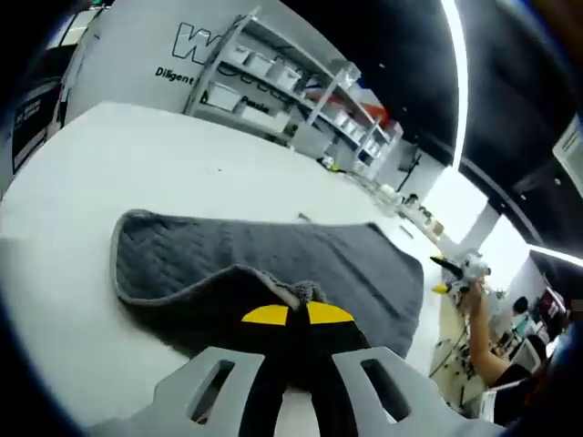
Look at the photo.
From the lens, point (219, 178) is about 14.3 inches away.
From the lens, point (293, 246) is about 11.8 inches away.
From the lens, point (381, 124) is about 177.2 inches away.
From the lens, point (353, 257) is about 14.7 inches away.
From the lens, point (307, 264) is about 11.0 inches away.
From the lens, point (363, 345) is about 2.7 inches away.
